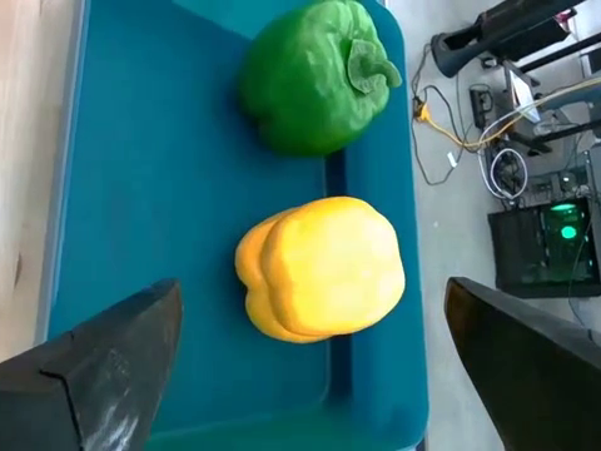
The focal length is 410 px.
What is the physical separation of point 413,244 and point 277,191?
90mm

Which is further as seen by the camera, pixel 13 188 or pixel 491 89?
pixel 491 89

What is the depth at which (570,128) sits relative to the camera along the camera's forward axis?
266.5cm

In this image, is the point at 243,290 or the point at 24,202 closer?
the point at 24,202

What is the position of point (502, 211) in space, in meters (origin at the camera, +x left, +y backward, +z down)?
(-1.235, -2.548, -0.087)

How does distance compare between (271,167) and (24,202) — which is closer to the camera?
(24,202)

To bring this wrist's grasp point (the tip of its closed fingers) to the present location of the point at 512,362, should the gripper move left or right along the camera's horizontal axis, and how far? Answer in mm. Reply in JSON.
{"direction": "right", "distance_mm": 38}

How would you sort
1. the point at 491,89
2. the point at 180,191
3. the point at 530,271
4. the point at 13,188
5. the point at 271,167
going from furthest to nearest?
the point at 491,89 → the point at 530,271 → the point at 271,167 → the point at 180,191 → the point at 13,188

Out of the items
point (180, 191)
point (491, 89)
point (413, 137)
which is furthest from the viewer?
point (491, 89)

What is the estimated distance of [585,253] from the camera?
2093 millimetres

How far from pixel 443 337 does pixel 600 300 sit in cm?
98.6

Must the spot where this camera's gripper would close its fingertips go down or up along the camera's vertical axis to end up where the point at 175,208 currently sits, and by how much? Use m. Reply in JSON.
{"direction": "up", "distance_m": 0.029}

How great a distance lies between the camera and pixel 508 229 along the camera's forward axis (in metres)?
2.370

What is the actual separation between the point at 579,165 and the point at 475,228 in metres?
0.695

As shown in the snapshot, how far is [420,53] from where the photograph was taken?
222.4 cm

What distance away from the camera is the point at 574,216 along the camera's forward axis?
2.138 meters

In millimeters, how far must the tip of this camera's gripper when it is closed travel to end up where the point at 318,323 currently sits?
78

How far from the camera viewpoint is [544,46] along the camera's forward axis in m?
2.652

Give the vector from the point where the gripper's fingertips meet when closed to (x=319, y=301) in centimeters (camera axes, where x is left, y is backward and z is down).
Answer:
(-0.4, -7.4, 1.4)

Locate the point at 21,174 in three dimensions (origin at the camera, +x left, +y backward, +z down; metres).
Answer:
(0.120, -0.167, -0.022)

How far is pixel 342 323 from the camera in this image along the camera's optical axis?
18.6 cm

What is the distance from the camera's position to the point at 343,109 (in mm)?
206

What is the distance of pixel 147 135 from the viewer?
0.685 ft

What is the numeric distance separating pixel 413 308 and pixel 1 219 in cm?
20.6

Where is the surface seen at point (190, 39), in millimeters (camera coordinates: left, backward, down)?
(65, -237, -110)

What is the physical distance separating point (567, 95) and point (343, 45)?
2957 millimetres

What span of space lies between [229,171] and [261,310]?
0.088 m
